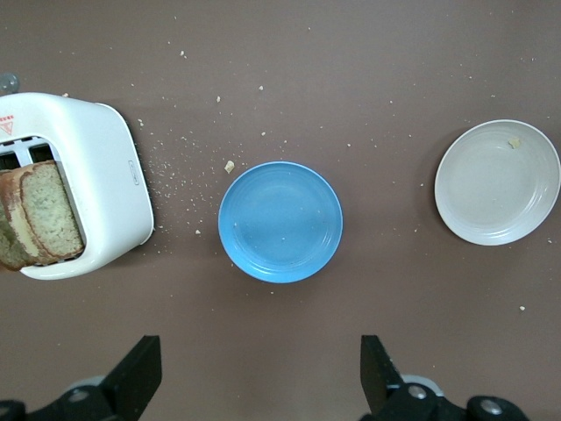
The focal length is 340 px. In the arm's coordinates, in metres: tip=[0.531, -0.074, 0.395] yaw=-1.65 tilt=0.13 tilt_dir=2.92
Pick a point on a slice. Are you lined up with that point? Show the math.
Slice: at (33, 196)
Going straight down, the gripper lands at: (281, 200)
Gap right in the picture ≈ -0.268 m
Gap up in the picture ≈ 0.041 m
Picture right, in the arm's axes = (cos(yaw), sin(yaw)) = (cos(-1.65), sin(-1.65)) = (-0.079, -0.997)
Picture up, in the arm's axes = (-sin(yaw), cos(yaw)) = (0.997, -0.079)
Move = gap right × picture right + gap up × picture up = -0.268 × (-0.079, -0.997) + 0.041 × (0.997, -0.079) = (0.062, 0.264) m
Goal = tip + move = (0.531, -0.074) + (0.062, 0.264) = (0.593, 0.190) m
Distance to move = √(0.062² + 0.264²) = 0.271 m
Lined up (within 0.02 m)? 0.271 ≥ 0.02, so no
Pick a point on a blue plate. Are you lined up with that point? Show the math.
Blue plate: at (279, 215)
Going straight down, the gripper lands at: (281, 200)
Gap right in the picture ≈ -0.005 m
Gap up in the picture ≈ -0.024 m
Picture right, in the arm's axes = (cos(yaw), sin(yaw)) = (cos(-1.65), sin(-1.65)) = (-0.079, -0.997)
Picture up, in the arm's axes = (-sin(yaw), cos(yaw)) = (0.997, -0.079)
Move = gap right × picture right + gap up × picture up = -0.005 × (-0.079, -0.997) + (-0.024) × (0.997, -0.079) = (-0.024, 0.007) m
Goal = tip + move = (0.531, -0.074) + (-0.024, 0.007) = (0.507, -0.067) m
Distance to move = √((-0.024)² + 0.007²) = 0.025 m
Lined up (within 0.02 m)? 0.025 ≥ 0.02, so no
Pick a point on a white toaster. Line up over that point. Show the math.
White toaster: at (84, 135)
Going straight down, the gripper lands at: (281, 200)
Gap right in the picture ≈ -0.233 m
Gap up in the picture ≈ 0.106 m
Picture right, in the arm's axes = (cos(yaw), sin(yaw)) = (cos(-1.65), sin(-1.65)) = (-0.079, -0.997)
Picture up, in the arm's axes = (-sin(yaw), cos(yaw)) = (0.997, -0.079)
Move = gap right × picture right + gap up × picture up = -0.233 × (-0.079, -0.997) + 0.106 × (0.997, -0.079) = (0.124, 0.224) m
Goal = tip + move = (0.531, -0.074) + (0.124, 0.224) = (0.655, 0.150) m
Distance to move = √(0.124² + 0.224²) = 0.256 m
Lined up before the move (within 0.02 m)? 0.256 ≥ 0.02, so no
